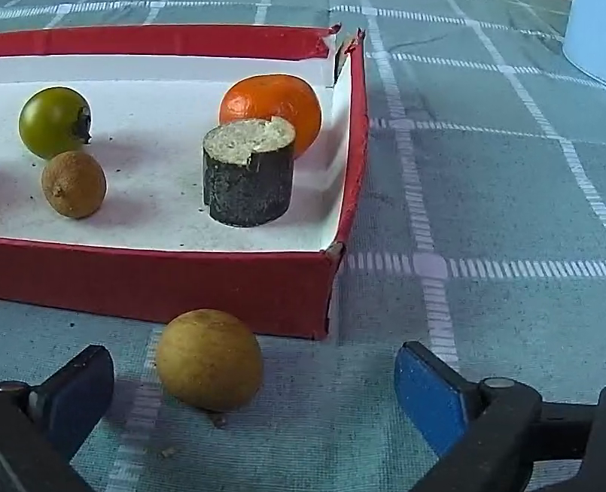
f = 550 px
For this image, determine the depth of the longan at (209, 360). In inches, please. 5.6 inches
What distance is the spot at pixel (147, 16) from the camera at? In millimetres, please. 426 millimetres
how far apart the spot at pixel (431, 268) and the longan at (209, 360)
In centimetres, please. 9.5 centimetres
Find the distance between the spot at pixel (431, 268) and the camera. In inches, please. 7.9 inches
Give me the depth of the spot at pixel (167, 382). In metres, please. 0.144 metres
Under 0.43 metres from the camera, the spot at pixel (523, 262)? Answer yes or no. yes
